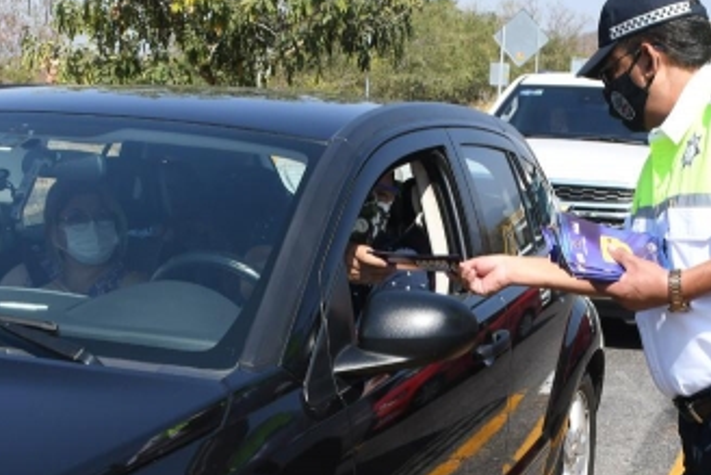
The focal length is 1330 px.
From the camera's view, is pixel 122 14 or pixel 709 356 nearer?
pixel 709 356

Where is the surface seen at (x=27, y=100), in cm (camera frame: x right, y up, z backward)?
(-91, 38, -378)

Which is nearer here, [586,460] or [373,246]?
[373,246]

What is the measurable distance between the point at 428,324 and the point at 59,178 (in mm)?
1070

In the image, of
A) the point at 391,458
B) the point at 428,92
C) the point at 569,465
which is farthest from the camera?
the point at 428,92

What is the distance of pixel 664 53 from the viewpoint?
9.06ft

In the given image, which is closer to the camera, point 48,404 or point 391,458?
point 48,404

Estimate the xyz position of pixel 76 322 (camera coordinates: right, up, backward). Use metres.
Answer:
(-0.60, -0.18, -2.94)

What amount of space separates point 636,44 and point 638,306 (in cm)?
55

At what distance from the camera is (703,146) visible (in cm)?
269

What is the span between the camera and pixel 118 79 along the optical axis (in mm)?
14467

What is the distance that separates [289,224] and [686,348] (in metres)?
0.94

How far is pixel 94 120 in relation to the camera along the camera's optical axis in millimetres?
3554

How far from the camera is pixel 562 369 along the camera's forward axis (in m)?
4.66

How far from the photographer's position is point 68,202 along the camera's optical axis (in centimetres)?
334

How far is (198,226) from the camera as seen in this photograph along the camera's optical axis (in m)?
3.20

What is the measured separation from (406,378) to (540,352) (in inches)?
51.0

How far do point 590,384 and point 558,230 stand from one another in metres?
2.51

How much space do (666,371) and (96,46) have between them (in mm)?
12879

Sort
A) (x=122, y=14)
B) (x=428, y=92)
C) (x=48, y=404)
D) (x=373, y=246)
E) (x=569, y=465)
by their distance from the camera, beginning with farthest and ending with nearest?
1. (x=428, y=92)
2. (x=122, y=14)
3. (x=569, y=465)
4. (x=373, y=246)
5. (x=48, y=404)

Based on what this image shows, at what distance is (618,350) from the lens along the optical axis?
9.25m

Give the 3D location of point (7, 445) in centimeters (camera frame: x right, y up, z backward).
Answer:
(-59, -36, -232)

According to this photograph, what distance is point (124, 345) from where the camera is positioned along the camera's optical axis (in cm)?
282
